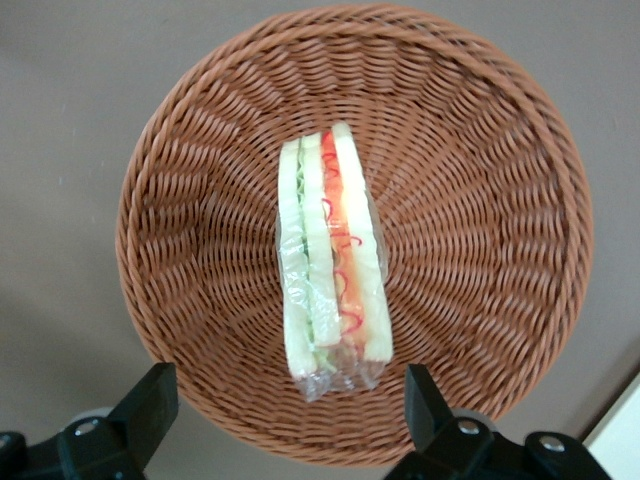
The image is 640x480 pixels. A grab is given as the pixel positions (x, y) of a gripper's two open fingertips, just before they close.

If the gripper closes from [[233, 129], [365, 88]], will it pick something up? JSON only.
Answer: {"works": false, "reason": "misses"}

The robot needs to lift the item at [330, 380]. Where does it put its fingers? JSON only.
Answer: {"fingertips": [[252, 272], [409, 237]]}

